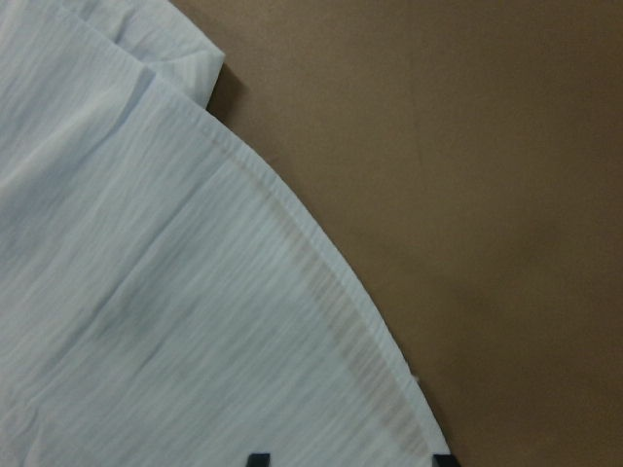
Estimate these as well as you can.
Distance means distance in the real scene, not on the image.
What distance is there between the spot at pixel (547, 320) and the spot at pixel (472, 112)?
8.8cm
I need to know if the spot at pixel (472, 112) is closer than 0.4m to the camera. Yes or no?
yes
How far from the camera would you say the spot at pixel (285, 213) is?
19.9cm
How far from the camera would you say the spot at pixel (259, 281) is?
19.7cm
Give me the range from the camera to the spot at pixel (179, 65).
22.2cm
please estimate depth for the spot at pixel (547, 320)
17.1cm
